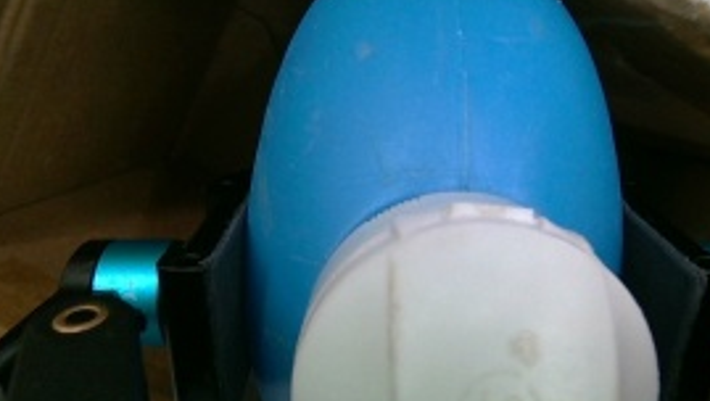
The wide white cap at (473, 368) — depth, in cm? 5.3 centimeters
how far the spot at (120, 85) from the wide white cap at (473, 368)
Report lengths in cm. 13.7 centimeters
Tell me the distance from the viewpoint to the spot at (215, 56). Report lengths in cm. 23.8 centimeters
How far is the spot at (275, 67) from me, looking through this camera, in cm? 24.0 centimeters
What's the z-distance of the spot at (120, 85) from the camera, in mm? 158 millimeters
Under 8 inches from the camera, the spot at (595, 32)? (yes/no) Yes
